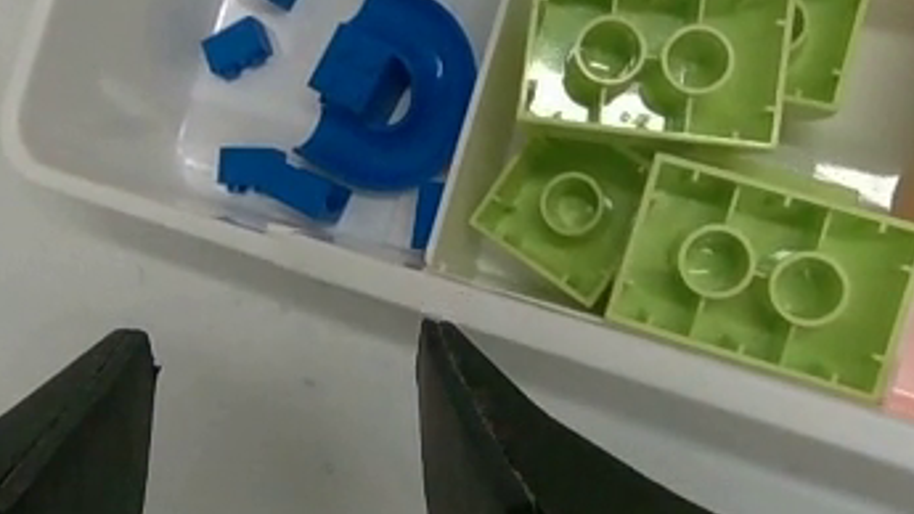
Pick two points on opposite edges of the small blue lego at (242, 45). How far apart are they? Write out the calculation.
Actual size ~ 1.7 cm
Endpoints: (207, 65), (265, 33)
Size in the image = sqrt((265 - 207)**2 + (65 - 33)**2) = 66 px
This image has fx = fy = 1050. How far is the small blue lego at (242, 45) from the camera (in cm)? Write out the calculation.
Depth = focal length * actual size / size in the image = 1050 * 1.7 / 66 = 27.0 cm
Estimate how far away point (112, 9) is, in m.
0.250
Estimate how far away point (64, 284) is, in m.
0.294
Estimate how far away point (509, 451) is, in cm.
9.5
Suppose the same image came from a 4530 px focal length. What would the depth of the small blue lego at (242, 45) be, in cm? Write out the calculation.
Depth = focal length * actual size / size in the image = 4530 * 1.7 / 66 = 116.7 cm
